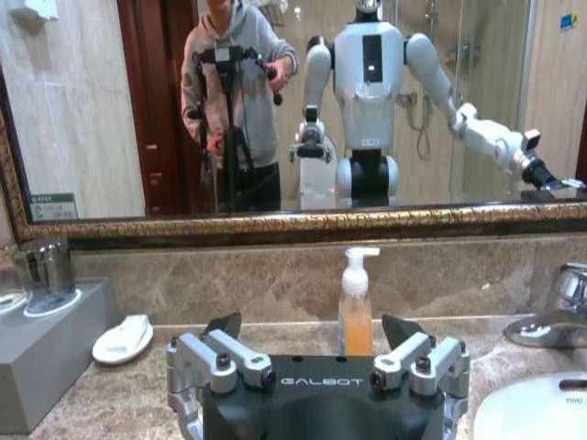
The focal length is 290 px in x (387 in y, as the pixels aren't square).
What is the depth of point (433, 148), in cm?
213.9
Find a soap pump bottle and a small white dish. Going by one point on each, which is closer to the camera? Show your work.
Soap pump bottle: pixel (355, 329), depth: about 38.8 cm
Small white dish: pixel (125, 341), depth: about 44.4 cm
Compare the depths: 38.8 < 44.4
Closer to the camera: soap pump bottle
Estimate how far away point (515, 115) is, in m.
1.768
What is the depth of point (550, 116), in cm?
155.1
